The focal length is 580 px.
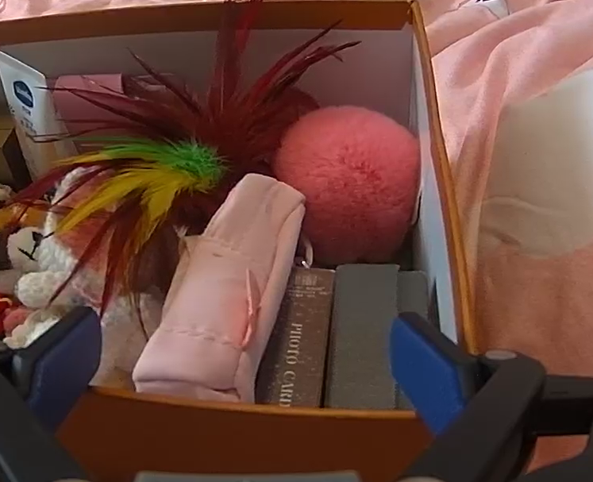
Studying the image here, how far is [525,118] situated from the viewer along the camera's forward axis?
0.938ft

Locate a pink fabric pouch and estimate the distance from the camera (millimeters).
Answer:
[227, 291], 195 millimeters

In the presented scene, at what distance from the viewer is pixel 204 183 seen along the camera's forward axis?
0.241 m

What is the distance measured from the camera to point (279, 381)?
0.645 feet

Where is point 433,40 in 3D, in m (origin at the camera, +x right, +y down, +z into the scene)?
(0.112, -0.158, 0.450)

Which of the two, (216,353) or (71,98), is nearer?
(216,353)

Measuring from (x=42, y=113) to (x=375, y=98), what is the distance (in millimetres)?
179

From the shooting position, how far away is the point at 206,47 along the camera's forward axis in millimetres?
309

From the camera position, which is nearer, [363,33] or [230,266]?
[230,266]

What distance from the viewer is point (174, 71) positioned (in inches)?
12.64

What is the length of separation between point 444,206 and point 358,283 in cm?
4.3

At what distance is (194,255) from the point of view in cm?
20.8

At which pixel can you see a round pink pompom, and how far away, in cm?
[350,176], 26.4 cm

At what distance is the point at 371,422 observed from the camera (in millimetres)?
137

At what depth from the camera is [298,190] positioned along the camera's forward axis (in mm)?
263

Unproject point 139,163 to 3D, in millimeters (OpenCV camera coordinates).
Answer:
(-66, -32, 242)

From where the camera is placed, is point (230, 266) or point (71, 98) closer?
point (230, 266)

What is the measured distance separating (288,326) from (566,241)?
0.120 metres

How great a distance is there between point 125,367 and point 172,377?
3.6cm
